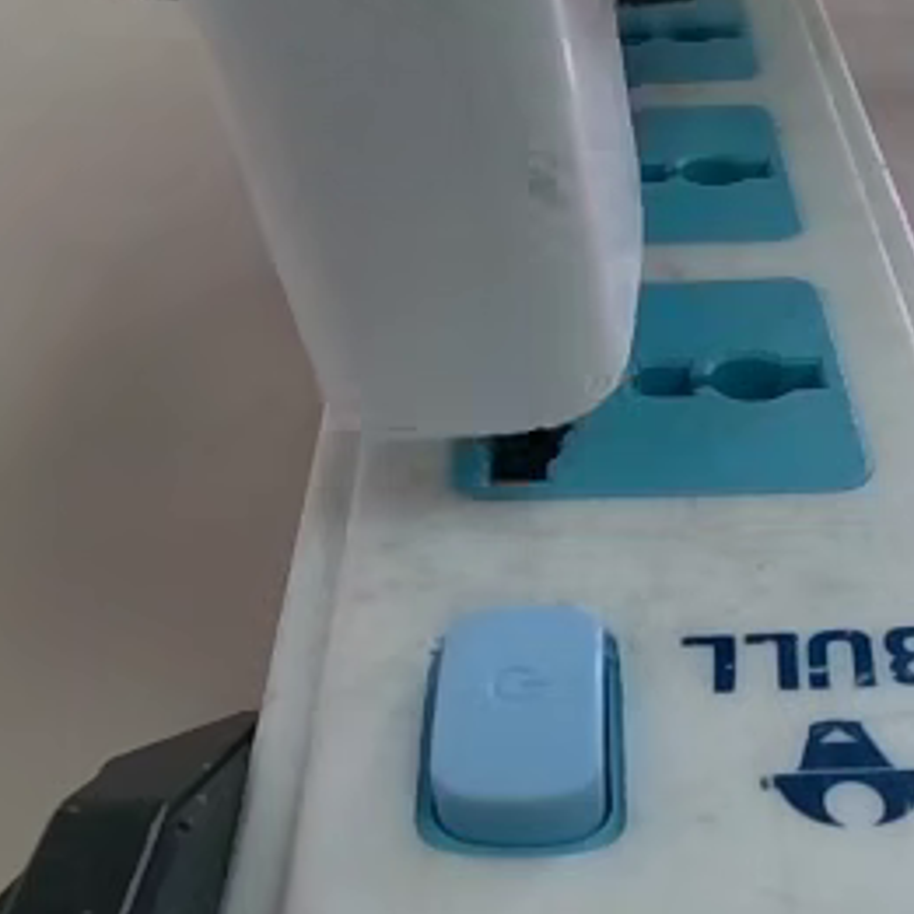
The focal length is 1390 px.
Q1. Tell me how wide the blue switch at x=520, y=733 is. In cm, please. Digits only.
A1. 1.2

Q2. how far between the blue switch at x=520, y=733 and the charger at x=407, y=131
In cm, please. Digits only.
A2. 3.7

